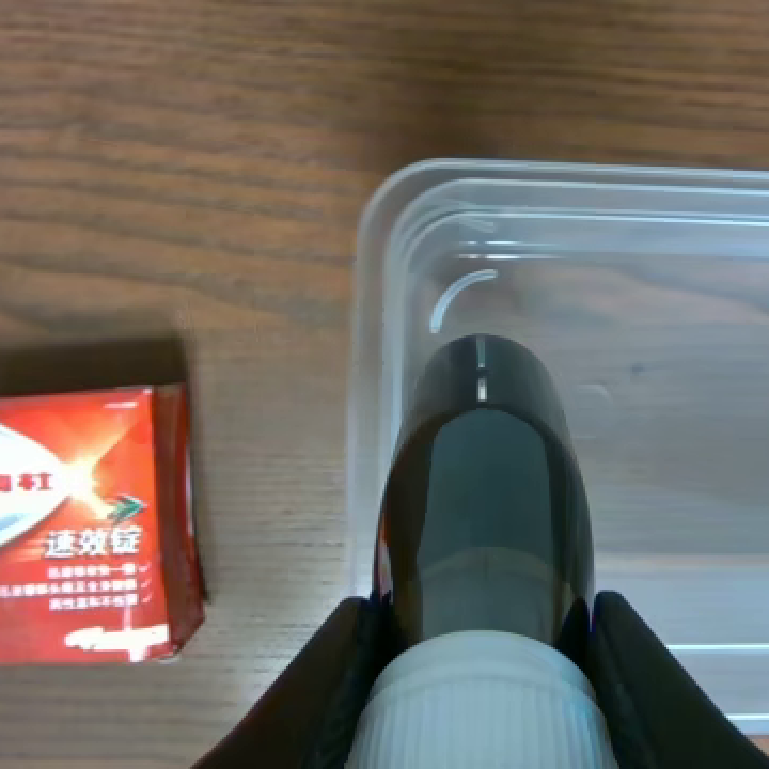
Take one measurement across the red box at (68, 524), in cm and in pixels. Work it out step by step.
Real size ≈ 8.4 cm
Opposite edges: (58, 395), (79, 663)
Size in the image = sqrt((79 - 58)^2 + (663 - 395)^2) = 269 px
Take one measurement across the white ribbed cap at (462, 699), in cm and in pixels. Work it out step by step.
Real size ≈ 2.3 cm
Opposite edges: (370, 699), (594, 699)
Size in the image = 594 - 370 = 224 px
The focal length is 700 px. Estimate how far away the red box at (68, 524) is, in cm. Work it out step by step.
Depth = focal length * real size / size in the image = 700 * 8.4 / 269 = 21.9 cm
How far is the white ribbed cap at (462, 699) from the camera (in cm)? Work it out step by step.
Depth = focal length * real size / size in the image = 700 * 2.3 / 224 = 7.2 cm
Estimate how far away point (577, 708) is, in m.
0.069
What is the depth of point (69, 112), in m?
0.237
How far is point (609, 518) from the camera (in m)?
0.261
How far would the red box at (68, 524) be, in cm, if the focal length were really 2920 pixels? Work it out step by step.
Depth = focal length * real size / size in the image = 2920 * 8.4 / 269 = 91.2 cm
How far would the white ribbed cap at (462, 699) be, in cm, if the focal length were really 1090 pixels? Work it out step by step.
Depth = focal length * real size / size in the image = 1090 * 2.3 / 224 = 11.2 cm
